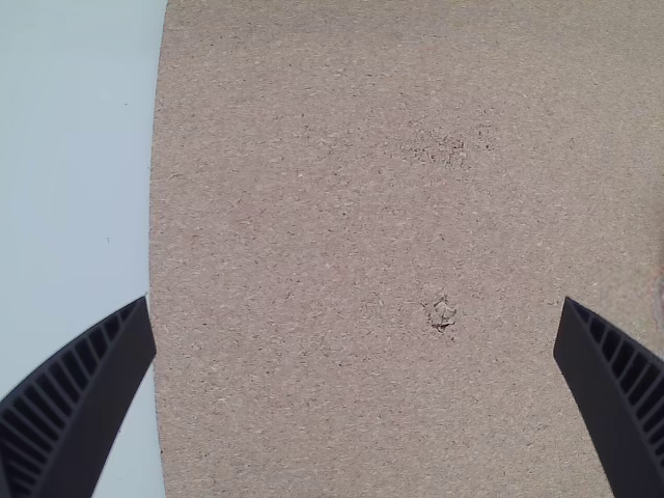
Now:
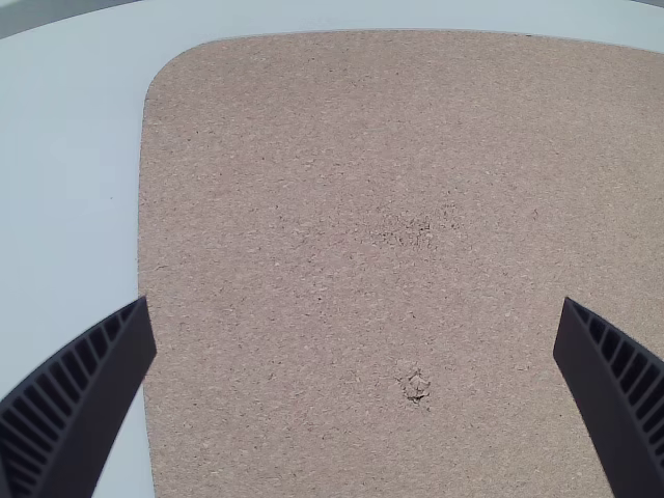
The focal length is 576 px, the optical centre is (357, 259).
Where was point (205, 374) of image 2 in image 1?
[218, 291]
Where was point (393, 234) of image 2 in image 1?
[425, 151]
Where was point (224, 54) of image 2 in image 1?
out of view
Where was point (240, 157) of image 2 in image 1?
[265, 63]
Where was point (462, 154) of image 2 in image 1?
[499, 74]
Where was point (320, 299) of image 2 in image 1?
[344, 214]
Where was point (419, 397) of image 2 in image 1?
[444, 326]
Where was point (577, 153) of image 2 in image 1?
[615, 86]
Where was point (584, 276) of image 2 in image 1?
[618, 212]
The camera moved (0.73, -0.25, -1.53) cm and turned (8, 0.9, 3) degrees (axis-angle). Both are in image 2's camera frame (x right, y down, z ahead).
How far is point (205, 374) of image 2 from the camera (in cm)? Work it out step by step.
Match in image 1: (218, 291)
Lens distortion: too large to triangulate
Depth ≈ 23.8 cm
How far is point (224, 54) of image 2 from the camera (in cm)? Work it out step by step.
Match in image 1: out of view, so can't triangulate
Depth ≈ 28.3 cm
